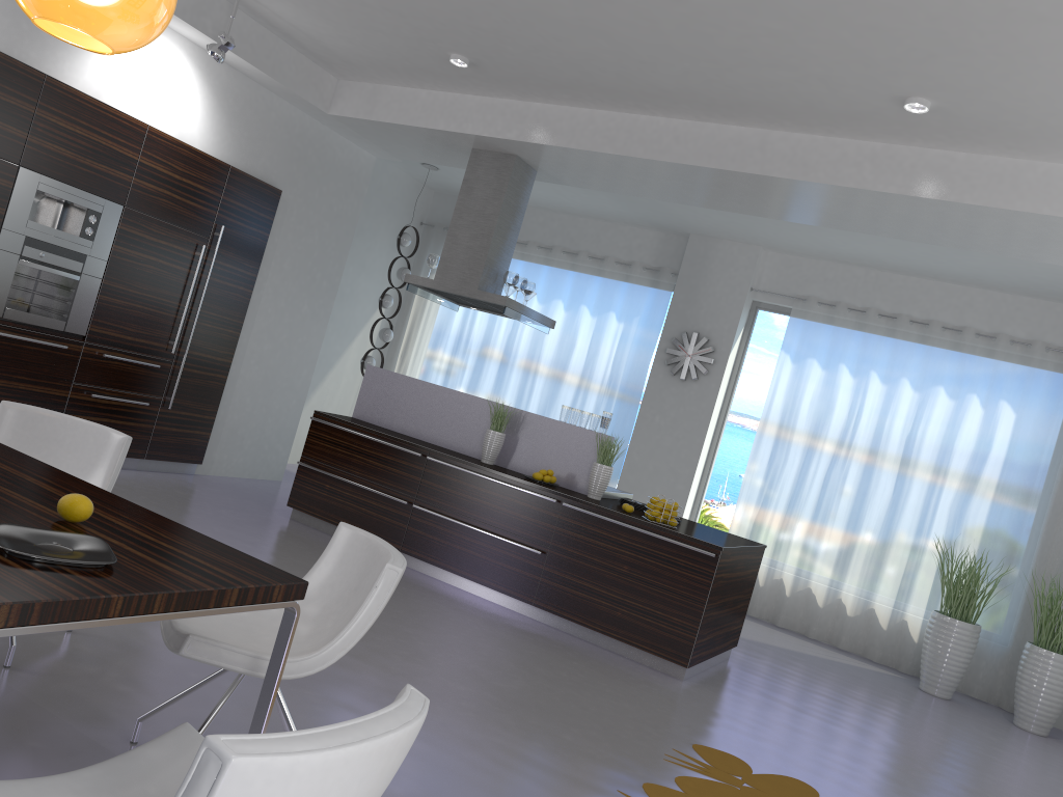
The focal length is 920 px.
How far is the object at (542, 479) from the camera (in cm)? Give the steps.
Edges: (532, 475), (556, 481)
Physical size ≈ 17.8 cm
Size in pixels = √((556 - 532)² + (481 - 475)²) = 25 px
Depth = focal length · physical size / size in pixels = 920 · 17.8 / 25 = 655.0 cm
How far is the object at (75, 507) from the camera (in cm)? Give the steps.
Edges: (57, 507), (93, 507)
Physical size ≈ 8.7 cm
Size in pixels = 93 - 57 = 36 px
Depth = focal length · physical size / size in pixels = 920 · 8.7 / 36 = 222.3 cm
